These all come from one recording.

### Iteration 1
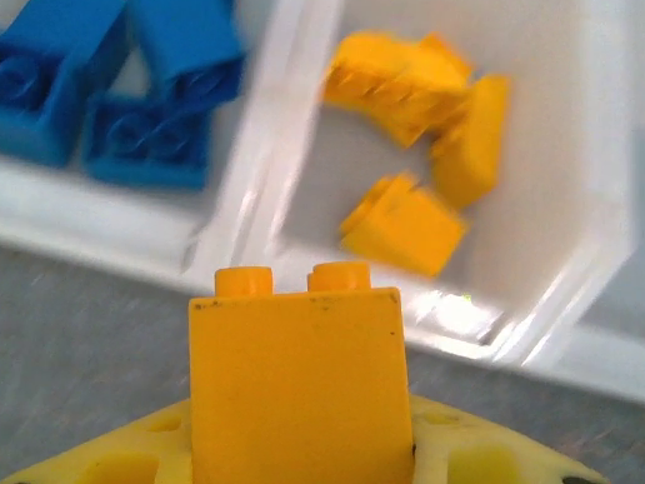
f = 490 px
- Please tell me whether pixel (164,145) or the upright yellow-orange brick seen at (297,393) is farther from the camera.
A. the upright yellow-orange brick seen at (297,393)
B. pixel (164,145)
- B.
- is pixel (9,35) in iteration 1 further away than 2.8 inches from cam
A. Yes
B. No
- A.

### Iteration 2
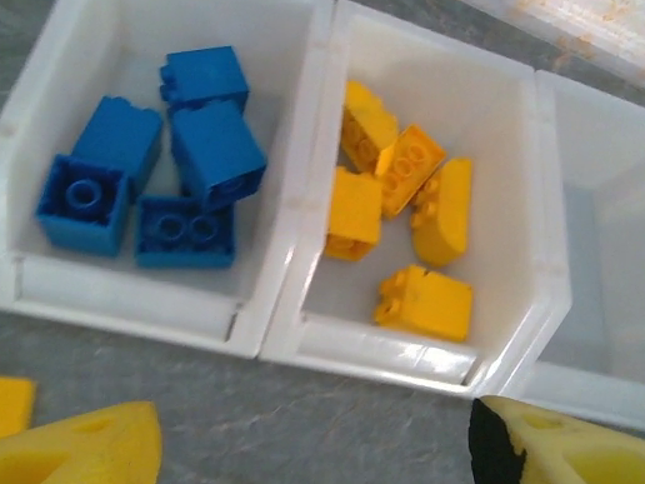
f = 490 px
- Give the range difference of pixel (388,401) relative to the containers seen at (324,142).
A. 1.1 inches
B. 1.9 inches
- B.
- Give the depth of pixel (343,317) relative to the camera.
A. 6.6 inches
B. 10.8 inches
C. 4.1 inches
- B.
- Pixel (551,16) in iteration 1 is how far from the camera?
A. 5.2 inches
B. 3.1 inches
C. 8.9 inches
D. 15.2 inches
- C.
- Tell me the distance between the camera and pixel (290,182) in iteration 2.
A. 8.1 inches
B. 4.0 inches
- A.

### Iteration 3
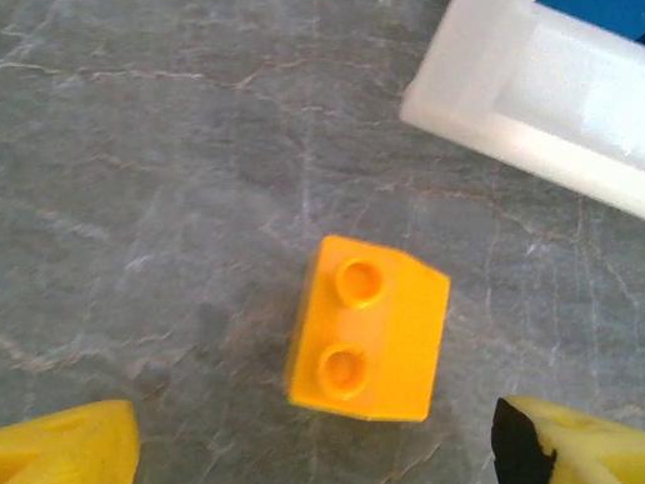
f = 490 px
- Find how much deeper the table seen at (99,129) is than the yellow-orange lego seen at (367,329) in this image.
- 1.2 inches
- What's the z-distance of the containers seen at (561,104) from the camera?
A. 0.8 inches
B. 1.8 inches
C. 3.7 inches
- C.
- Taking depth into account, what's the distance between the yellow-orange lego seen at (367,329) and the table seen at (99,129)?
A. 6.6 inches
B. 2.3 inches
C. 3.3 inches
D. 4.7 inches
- C.
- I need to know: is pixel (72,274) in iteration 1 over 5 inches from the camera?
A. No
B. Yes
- B.
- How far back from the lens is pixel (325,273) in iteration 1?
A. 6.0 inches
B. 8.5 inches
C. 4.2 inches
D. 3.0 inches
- D.

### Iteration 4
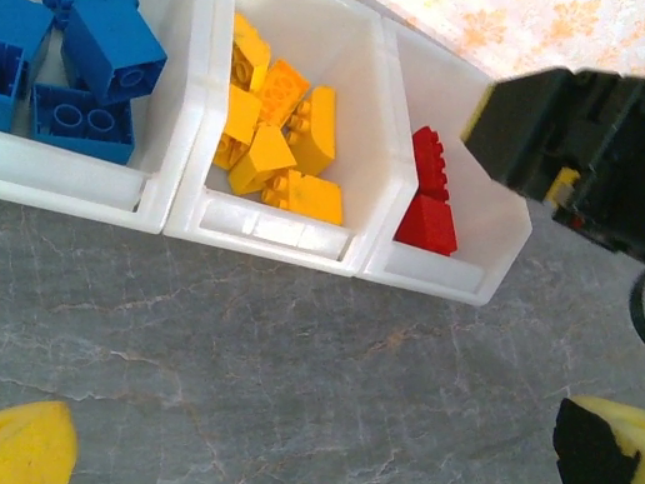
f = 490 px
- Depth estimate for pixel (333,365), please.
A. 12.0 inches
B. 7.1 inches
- A.
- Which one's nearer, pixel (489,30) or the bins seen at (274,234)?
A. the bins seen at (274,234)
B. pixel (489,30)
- A.

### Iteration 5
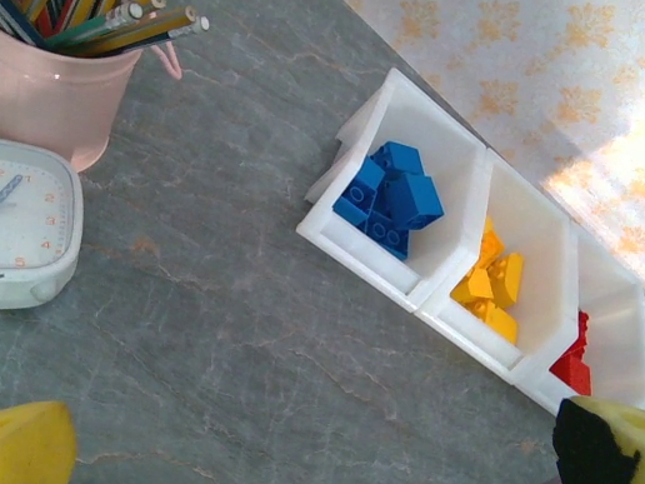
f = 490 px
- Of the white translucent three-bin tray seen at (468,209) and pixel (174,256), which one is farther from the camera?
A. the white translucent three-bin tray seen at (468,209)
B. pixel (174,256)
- A.
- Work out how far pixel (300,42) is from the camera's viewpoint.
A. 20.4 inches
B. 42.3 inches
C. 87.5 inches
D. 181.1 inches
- A.
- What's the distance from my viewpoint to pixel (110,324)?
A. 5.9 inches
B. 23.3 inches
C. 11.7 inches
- C.

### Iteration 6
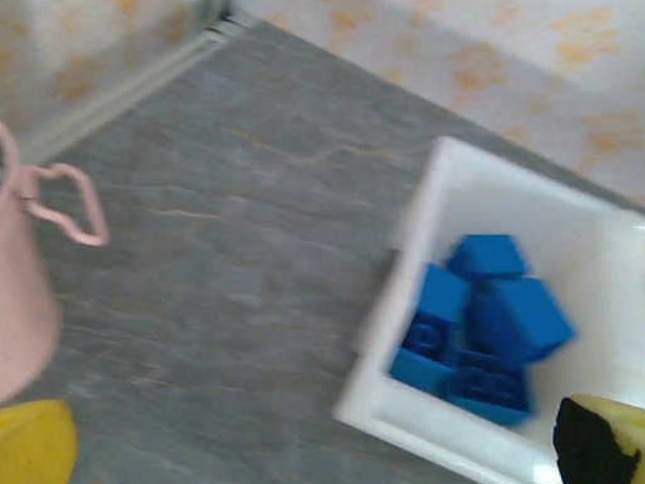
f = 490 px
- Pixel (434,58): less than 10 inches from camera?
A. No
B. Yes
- A.
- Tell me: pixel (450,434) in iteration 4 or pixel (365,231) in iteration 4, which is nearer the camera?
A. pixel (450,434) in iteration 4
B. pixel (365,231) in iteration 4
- B.
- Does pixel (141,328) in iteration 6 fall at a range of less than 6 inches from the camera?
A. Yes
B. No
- B.
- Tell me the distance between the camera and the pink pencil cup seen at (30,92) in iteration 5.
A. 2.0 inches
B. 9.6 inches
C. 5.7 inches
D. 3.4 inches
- B.
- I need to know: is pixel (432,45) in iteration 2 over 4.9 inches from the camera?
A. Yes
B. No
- A.
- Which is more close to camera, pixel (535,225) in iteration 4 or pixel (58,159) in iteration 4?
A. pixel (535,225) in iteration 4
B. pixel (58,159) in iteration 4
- B.
